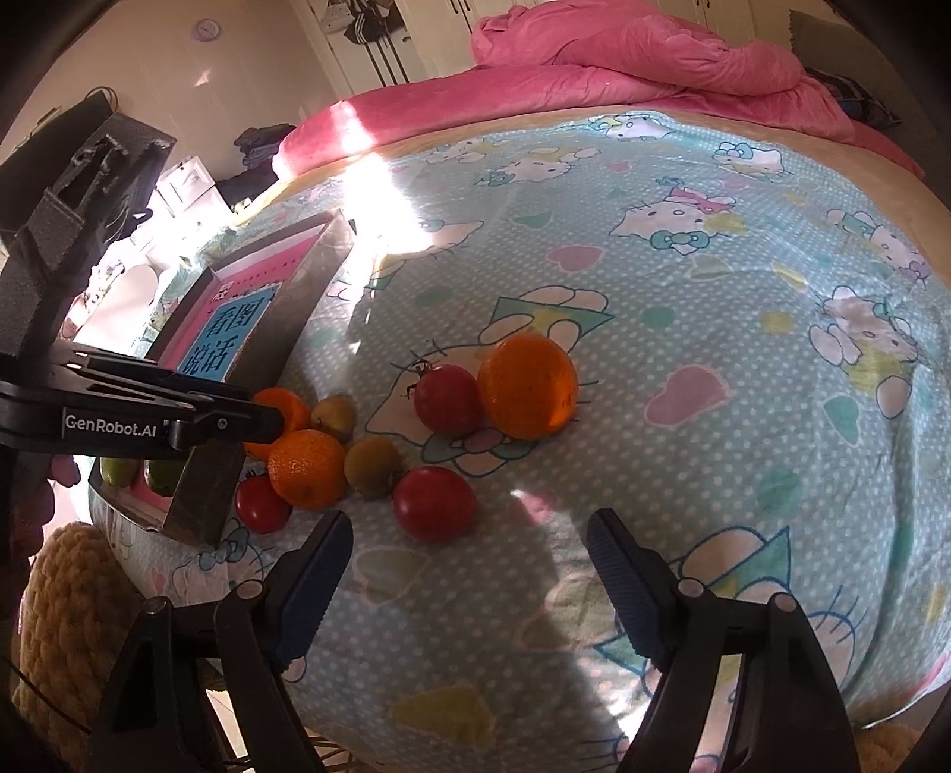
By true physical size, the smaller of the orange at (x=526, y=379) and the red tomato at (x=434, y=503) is the red tomato.
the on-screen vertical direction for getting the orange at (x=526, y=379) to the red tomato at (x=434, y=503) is down
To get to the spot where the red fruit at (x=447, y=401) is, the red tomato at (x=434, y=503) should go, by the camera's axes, 3 mm right, 37 mm up and 27 mm forward.
